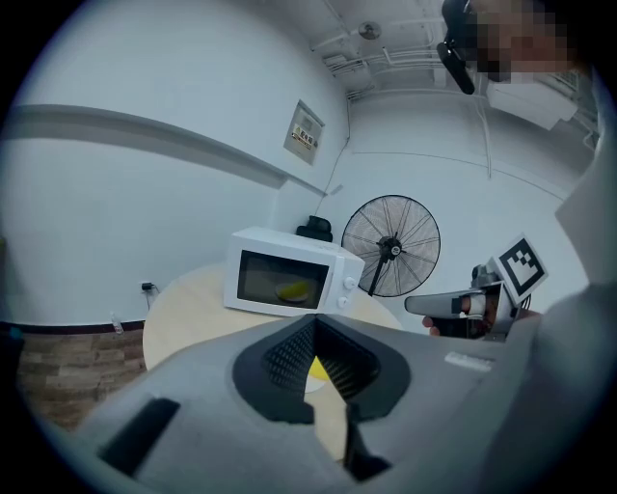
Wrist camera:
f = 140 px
### From the camera, how far is the spot at pixel (439, 214)?
45.2 inches

### From the camera, how far is the spot at pixel (443, 205)?
43.9 inches

### From the camera, how far is the corn cob located at (316, 367)?
10.9 inches

### From the camera, how far is the spot at pixel (443, 232)?
44.3 inches

